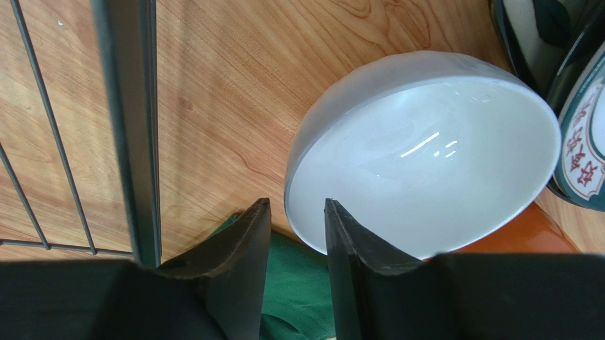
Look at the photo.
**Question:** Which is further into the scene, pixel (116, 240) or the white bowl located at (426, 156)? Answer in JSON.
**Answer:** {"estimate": "pixel (116, 240)"}

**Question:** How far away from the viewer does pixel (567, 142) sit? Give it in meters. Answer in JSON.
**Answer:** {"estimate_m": 0.153}

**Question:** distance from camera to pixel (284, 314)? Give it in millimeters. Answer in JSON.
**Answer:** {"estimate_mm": 302}

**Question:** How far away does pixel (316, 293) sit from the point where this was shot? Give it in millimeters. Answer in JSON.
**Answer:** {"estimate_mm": 285}

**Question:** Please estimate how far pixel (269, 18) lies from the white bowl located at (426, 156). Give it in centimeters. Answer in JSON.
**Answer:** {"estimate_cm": 10.7}

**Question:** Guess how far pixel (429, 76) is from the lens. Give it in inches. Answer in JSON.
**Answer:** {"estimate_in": 4.0}

